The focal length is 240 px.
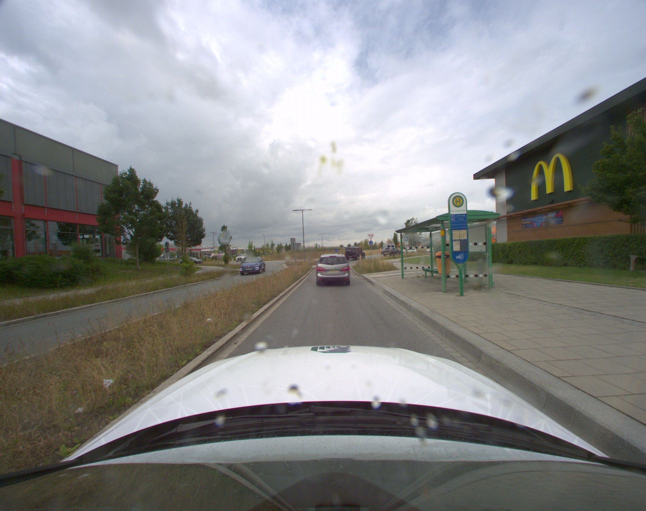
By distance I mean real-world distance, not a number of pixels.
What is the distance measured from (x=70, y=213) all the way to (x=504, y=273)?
34556mm

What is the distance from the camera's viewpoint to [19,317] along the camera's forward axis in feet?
24.0

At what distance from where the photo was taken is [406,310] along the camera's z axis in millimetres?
6448

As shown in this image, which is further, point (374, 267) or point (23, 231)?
point (23, 231)

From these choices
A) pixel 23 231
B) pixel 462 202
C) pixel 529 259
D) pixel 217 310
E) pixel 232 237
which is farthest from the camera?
pixel 232 237

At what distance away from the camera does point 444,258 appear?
309 inches

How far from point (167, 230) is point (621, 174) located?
34.5m

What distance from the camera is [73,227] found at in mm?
28064

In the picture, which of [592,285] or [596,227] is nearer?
[592,285]

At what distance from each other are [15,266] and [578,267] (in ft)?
91.9

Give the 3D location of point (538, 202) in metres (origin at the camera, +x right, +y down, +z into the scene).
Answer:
(17.82, -4.31, 20.36)

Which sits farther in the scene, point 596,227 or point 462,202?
point 596,227

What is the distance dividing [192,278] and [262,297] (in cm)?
1145

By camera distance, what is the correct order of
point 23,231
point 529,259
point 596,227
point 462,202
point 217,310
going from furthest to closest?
point 23,231
point 596,227
point 529,259
point 462,202
point 217,310

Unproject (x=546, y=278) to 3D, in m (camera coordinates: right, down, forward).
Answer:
(7.99, 0.86, 8.80)

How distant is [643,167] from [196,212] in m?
34.6

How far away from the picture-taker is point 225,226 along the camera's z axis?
119 feet

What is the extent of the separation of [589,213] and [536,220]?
4.23 meters

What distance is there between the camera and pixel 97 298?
9774 millimetres

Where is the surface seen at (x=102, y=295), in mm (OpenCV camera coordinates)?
(-9711, 1744, 10414)

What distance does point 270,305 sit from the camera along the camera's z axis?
7.19 m

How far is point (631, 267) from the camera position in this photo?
9.14m

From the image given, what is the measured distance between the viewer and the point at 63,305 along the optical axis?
28.3 feet
